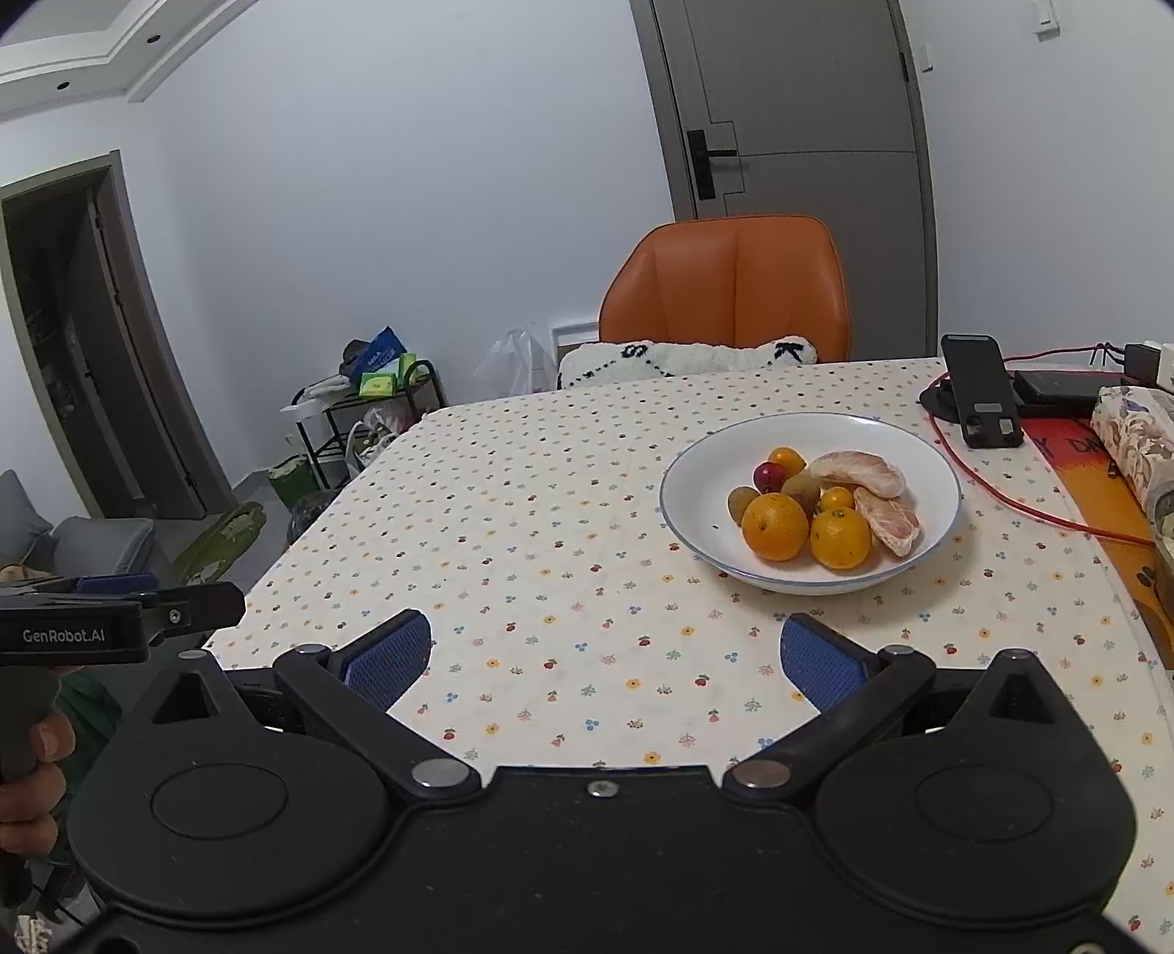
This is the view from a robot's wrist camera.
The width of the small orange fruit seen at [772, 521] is 0.042 m.
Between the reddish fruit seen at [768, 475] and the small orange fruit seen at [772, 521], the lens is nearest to the small orange fruit.
